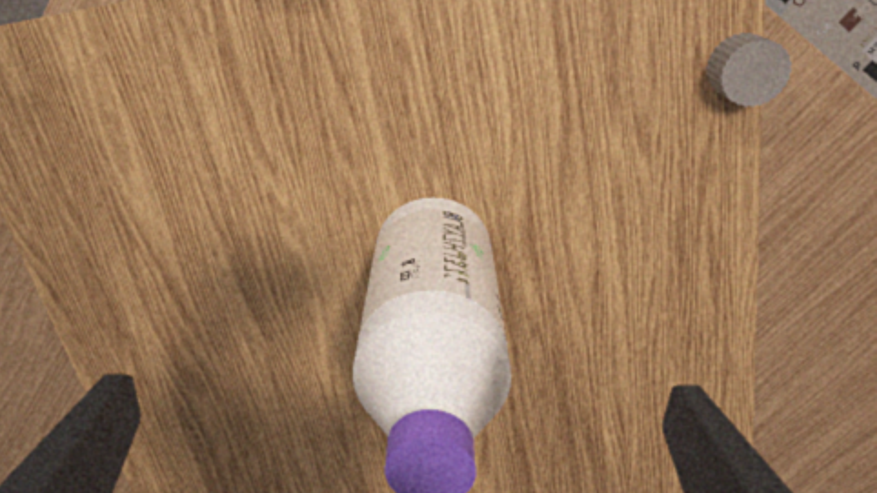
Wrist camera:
For alignment with the surface at (226, 166), the direction of travel is left.
For alignment with the cap located at (748, 70), the direction of travel is right.
For alignment with the surface at (761, 246), the direction of travel is right.
The forward offset of the bottle located at (432, 348) from the gripper's fingertips along the gripper's axis is 9cm.
In tool coordinates, the vertical delta from the gripper's pointing axis to the cap located at (748, 70) is 1cm up.
